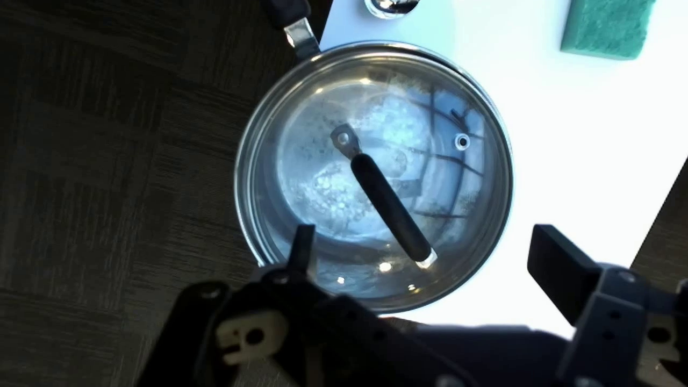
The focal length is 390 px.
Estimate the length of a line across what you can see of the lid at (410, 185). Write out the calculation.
Physical span ≈ 17.6 cm
Edges: (251, 120), (504, 224)
Span in pixels = √((504 - 251)² + (224 - 120)²) = 274 px
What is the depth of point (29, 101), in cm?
83.7
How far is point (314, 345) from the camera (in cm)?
9.4
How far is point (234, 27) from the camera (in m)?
0.847
